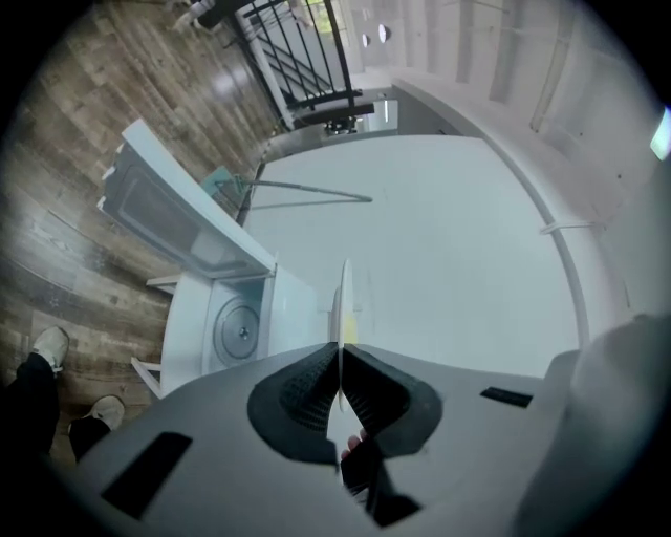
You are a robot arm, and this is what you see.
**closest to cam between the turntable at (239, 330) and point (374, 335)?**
The turntable at (239, 330)

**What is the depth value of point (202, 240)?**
Approx. 23.2 cm

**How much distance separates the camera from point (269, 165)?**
Approx. 115.6 cm

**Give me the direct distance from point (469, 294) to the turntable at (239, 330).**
Approx. 85.3 cm

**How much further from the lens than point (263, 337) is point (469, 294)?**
Approx. 23.8 cm

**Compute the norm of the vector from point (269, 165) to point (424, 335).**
Approx. 157.9 cm

